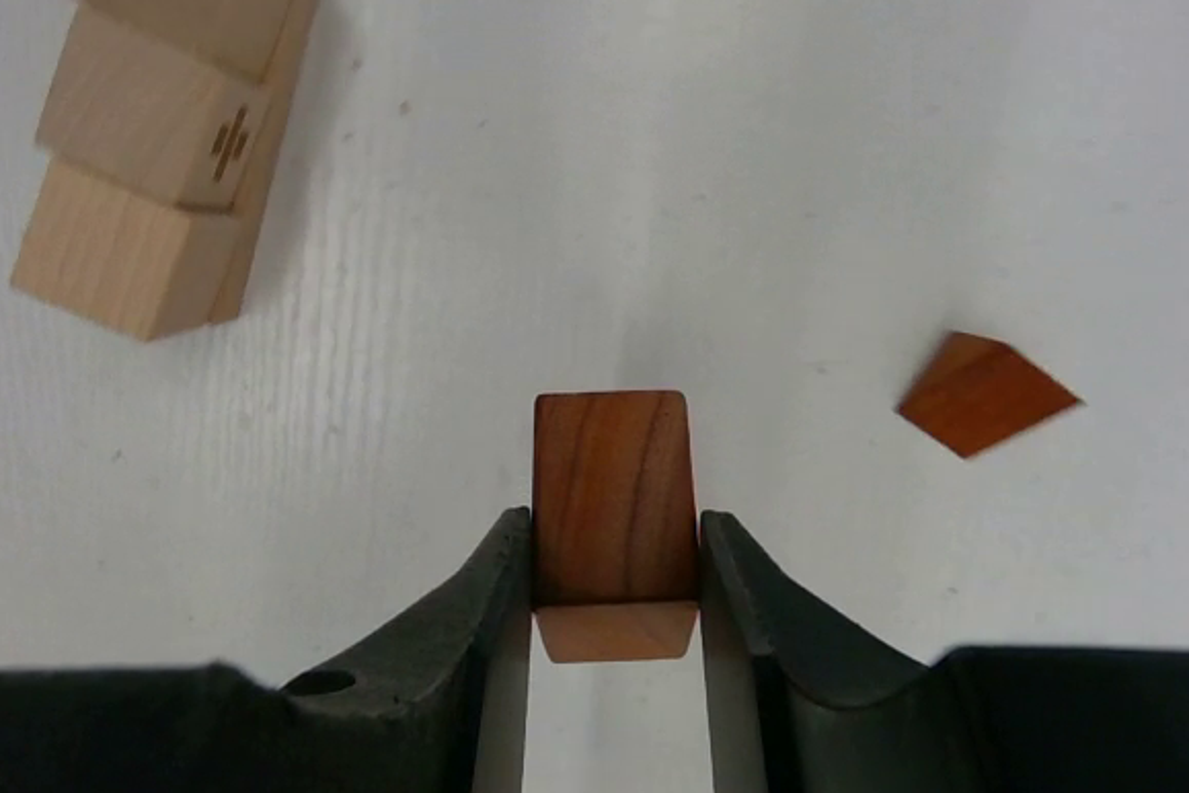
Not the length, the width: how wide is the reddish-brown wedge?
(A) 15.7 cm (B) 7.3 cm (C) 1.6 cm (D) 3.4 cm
D
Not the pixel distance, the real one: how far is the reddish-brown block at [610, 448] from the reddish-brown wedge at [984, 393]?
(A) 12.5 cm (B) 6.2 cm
A
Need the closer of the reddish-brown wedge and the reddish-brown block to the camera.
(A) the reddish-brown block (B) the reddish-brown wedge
A
